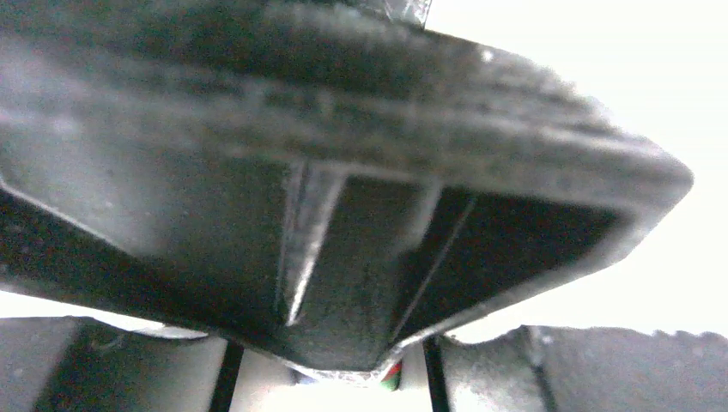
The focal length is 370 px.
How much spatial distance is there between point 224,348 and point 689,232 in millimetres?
204

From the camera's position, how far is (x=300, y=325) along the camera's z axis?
66 millimetres

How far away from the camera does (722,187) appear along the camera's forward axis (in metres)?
0.162

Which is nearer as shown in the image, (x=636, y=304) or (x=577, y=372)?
(x=577, y=372)

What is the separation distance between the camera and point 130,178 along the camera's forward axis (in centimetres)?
4.0

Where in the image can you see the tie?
[391, 374]

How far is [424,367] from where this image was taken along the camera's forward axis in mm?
64

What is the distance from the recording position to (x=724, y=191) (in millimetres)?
163

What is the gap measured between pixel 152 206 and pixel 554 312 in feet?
0.599

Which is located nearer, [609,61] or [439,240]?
[439,240]

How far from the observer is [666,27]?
0.138m

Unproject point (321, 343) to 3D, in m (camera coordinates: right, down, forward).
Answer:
(-0.008, 0.026, 0.073)

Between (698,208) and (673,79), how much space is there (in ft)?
0.200

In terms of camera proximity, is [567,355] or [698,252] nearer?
[567,355]

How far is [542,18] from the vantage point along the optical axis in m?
0.133

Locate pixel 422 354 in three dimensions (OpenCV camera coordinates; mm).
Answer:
(11, 26, 67)

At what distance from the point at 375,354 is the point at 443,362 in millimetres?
28

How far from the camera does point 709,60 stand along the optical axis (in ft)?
0.470
